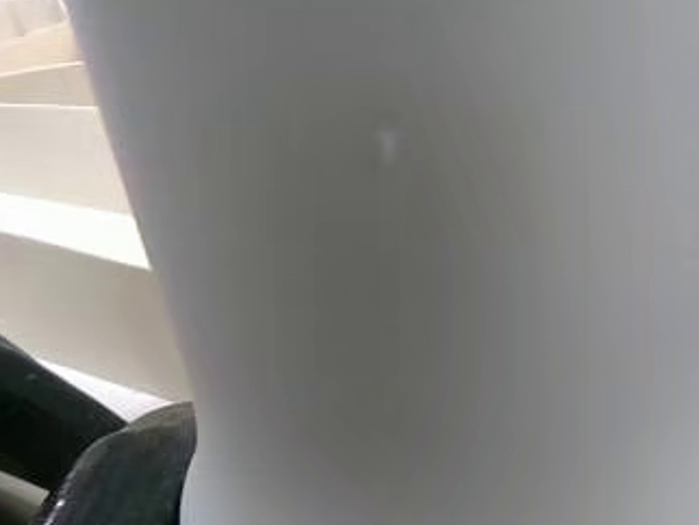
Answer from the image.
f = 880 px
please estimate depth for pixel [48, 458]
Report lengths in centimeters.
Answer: 14.2 centimeters
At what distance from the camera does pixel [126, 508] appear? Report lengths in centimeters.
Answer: 6.5 centimeters
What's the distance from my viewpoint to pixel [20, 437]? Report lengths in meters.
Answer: 0.142 meters
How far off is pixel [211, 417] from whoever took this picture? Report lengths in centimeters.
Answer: 6.1 centimeters
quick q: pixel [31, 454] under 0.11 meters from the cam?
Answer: no
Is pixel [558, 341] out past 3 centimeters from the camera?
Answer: yes
